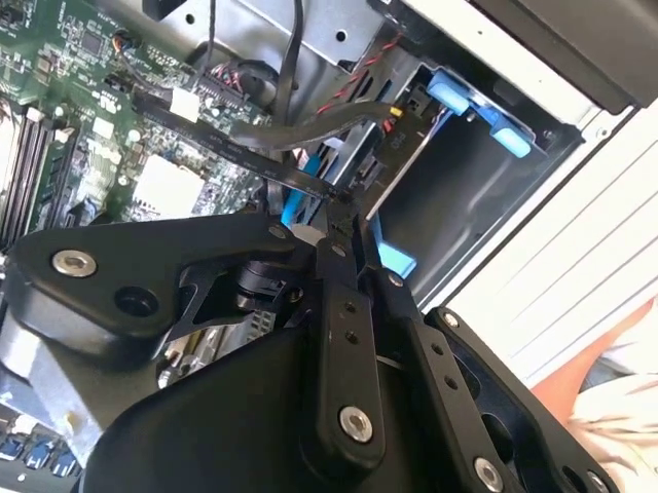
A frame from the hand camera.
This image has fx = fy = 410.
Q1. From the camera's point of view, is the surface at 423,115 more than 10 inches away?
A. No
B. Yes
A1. A

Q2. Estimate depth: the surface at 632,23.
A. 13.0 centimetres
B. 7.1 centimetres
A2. A

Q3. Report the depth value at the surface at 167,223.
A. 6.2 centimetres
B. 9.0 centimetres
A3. B

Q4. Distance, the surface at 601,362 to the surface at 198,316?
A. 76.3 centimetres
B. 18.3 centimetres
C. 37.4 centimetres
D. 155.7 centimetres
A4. A

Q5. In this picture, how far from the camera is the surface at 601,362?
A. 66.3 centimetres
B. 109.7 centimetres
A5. A

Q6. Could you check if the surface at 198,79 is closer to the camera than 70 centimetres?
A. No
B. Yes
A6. B

